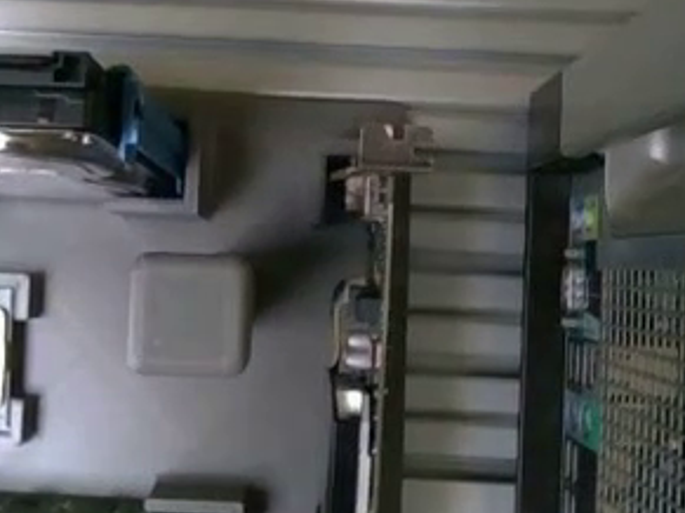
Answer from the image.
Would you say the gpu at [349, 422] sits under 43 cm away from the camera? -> Yes
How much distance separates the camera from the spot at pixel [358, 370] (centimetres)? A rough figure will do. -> Approximately 29 cm.
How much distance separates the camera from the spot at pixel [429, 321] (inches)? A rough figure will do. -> I'd say 15 in.
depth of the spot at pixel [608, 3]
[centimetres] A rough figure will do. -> I'd estimate 37 cm.
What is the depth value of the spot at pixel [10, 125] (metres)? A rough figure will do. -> It's 0.21 m away.
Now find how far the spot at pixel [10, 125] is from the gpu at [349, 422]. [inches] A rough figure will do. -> That's roughly 5 in.
